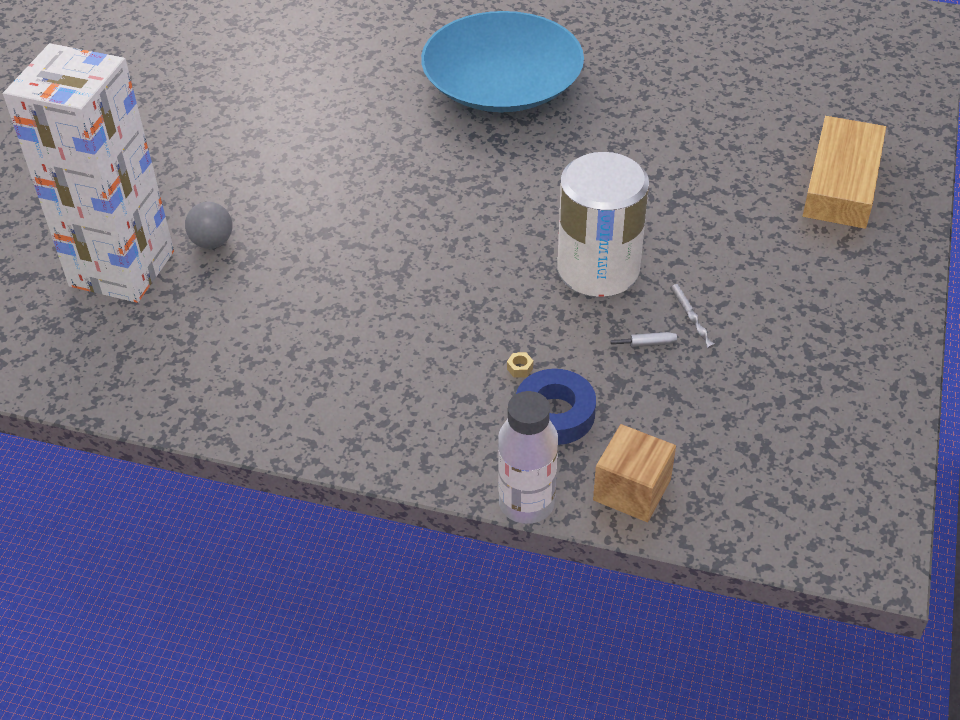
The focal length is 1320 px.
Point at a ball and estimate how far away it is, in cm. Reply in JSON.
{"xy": [208, 225], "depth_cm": 118.7}
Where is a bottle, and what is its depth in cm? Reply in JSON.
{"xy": [527, 459], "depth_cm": 94.8}
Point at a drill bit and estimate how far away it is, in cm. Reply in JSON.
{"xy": [691, 314], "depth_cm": 114.6}
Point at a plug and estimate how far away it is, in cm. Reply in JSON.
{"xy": [648, 339], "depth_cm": 112.1}
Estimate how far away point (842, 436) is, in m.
1.06
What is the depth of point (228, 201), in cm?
126.3
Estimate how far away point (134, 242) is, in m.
1.14
